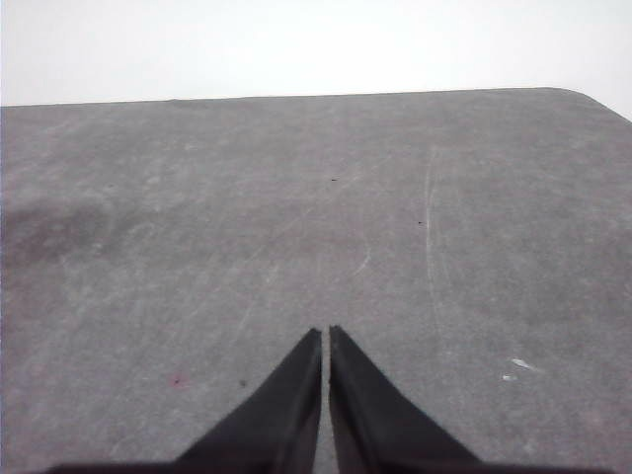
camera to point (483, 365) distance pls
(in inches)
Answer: 10.0 inches.
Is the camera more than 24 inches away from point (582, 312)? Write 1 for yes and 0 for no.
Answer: 0
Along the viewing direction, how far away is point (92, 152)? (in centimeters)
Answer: 53.2 centimeters.
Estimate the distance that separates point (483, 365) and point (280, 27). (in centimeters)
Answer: 57.0 centimeters.
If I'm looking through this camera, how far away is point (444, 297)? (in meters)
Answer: 0.303 meters.
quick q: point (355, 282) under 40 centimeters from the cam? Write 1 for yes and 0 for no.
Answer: 1
